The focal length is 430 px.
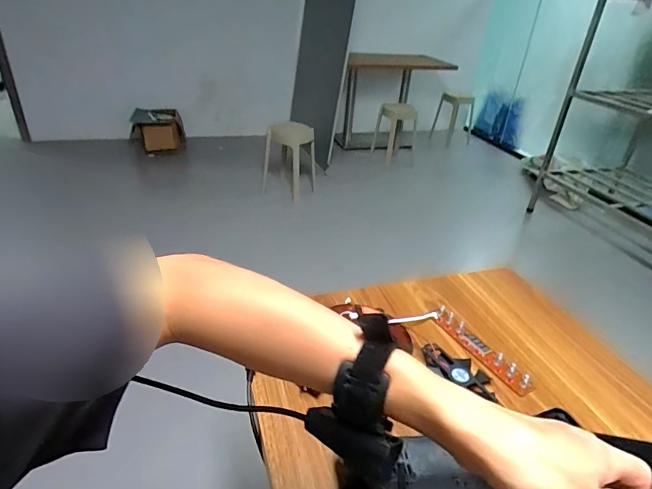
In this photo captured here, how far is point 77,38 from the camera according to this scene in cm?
70.1

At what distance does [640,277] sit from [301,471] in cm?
215.6

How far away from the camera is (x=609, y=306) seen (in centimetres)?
203.0

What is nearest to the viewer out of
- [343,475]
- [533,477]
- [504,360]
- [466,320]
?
[533,477]

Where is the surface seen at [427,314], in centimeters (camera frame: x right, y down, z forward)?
(18.4, 12.8, 77.8)

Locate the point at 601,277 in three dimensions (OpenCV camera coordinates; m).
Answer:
(1.334, 0.162, 2.070)

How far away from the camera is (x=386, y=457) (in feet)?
0.979

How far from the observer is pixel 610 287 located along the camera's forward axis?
6.718ft

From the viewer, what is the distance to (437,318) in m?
0.775

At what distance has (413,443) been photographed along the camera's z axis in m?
0.523

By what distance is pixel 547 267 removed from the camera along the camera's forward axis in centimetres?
218.5

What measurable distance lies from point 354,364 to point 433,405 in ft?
0.184

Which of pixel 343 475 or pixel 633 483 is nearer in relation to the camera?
pixel 633 483

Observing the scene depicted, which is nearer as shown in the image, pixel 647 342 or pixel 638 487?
pixel 638 487

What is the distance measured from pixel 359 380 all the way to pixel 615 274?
88.73 inches

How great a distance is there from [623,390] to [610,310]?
165.2cm

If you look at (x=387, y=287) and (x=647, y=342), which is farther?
(x=647, y=342)

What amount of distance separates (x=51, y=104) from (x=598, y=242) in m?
2.354

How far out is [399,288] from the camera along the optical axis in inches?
34.08

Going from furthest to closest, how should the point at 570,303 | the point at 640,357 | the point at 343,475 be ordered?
the point at 570,303
the point at 640,357
the point at 343,475

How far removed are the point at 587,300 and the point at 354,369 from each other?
2.188 m

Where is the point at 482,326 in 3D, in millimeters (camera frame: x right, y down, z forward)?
(273, 143, 746)

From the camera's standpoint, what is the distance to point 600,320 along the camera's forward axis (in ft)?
6.681
